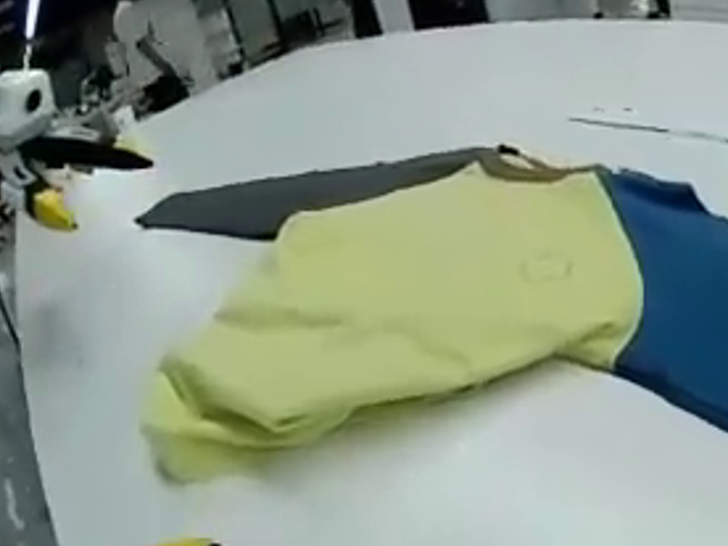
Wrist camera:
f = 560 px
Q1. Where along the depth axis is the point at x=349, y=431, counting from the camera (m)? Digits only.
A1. 0.262

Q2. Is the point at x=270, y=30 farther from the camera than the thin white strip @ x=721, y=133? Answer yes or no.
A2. yes

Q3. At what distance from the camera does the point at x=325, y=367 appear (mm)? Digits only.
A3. 265

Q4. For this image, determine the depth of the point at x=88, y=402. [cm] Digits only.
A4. 36.3

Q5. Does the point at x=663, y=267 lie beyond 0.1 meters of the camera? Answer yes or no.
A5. yes

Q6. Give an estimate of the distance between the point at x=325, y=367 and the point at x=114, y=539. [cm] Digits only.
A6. 14.6

